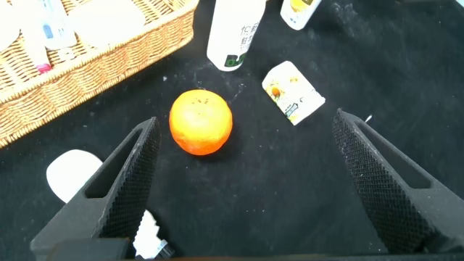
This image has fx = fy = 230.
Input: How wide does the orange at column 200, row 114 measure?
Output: 6.7 centimeters, roughly.
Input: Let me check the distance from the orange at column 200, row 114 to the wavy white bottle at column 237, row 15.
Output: The distance is about 12.4 centimeters.
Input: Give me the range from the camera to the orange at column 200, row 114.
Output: 24.2 centimeters from the camera.
